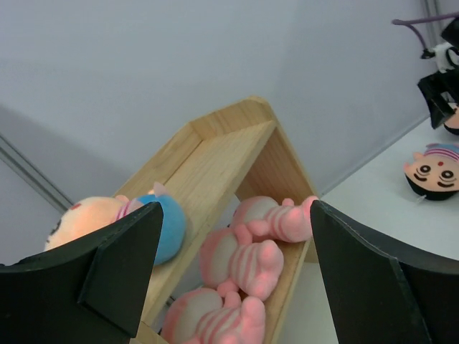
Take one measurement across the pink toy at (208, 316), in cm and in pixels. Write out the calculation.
Actual size ≈ 15.6 cm
Edge pixels: (166, 316), (265, 316)
Apparent size = 265 − 166 = 99 px
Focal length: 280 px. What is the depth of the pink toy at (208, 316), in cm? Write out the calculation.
Depth = focal length × actual size ÷ apparent size = 280 × 15.6 ÷ 99 = 44.1 cm
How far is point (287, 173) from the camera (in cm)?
57.1
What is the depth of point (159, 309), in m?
0.285
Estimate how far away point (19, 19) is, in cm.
59.4
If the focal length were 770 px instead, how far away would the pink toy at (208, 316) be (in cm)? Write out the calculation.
Depth = focal length × actual size ÷ apparent size = 770 × 15.6 ÷ 99 = 121.3 cm
